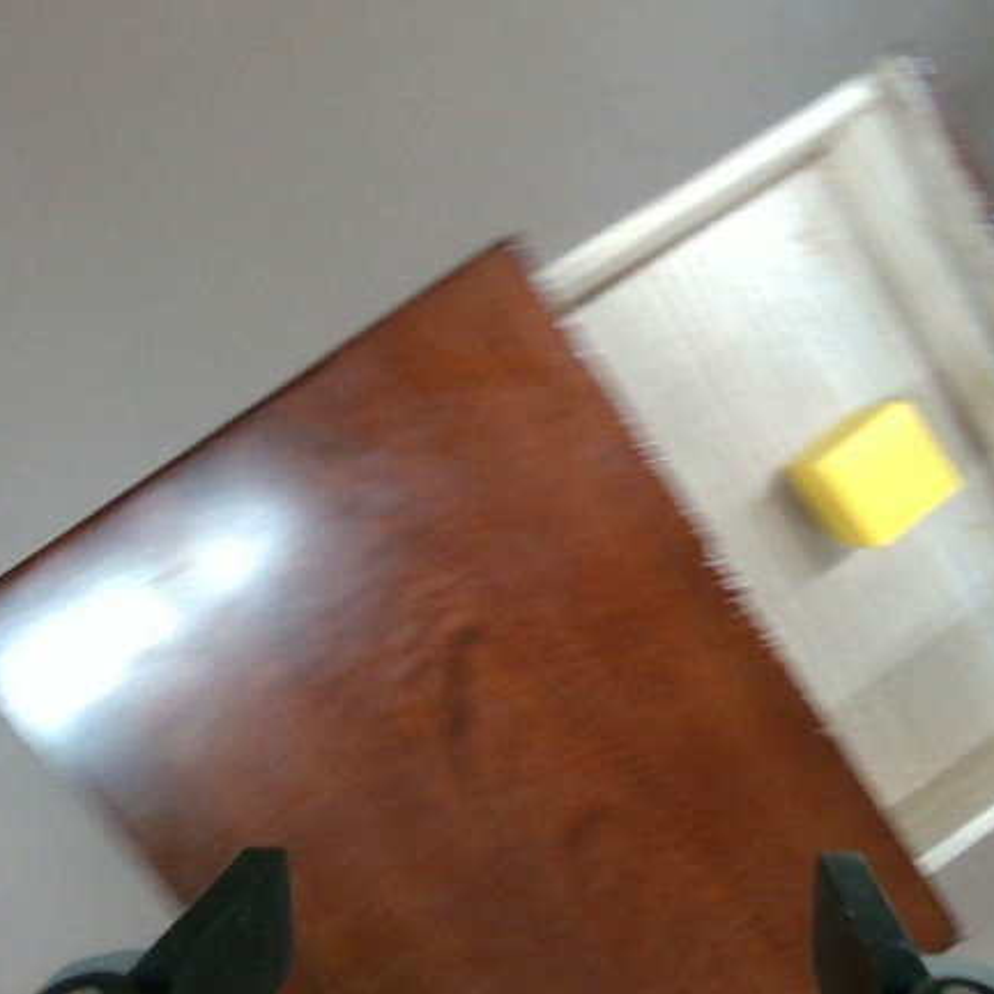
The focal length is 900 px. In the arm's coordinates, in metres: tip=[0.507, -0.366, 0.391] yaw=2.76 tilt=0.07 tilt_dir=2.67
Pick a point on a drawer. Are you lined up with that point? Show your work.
Drawer: at (838, 270)
Where the gripper would land: (550, 677)
Offset right in the image: about 0.151 m
Offset up in the image: about 0.180 m
Image right, in the arm's axes = (cos(yaw), sin(yaw)) = (cos(2.76), sin(2.76)) = (-0.928, 0.372)
Image up, in the arm's axes = (-sin(yaw), cos(yaw)) = (-0.372, -0.928)
Move = offset right * image right + offset up * image up = 0.151 * (-0.928, 0.372) + 0.180 * (-0.372, -0.928) = (-0.207, -0.111) m
Goal = tip + move = (0.507, -0.366) + (-0.207, -0.111) = (0.300, -0.477) m
Distance to move = sqrt((-0.207)^2 + (-0.111)^2) = 0.235 m
Lined up (within 0.02 m)? 0.235 >= 0.02, so no
